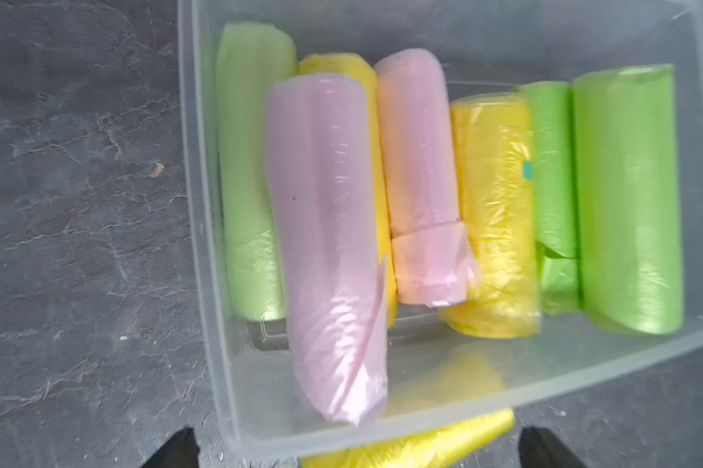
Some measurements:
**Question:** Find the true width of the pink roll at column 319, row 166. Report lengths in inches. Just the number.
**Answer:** 1.7

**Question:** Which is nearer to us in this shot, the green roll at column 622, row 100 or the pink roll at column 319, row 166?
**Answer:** pink roll

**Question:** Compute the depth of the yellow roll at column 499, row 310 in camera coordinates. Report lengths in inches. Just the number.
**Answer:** 9.3

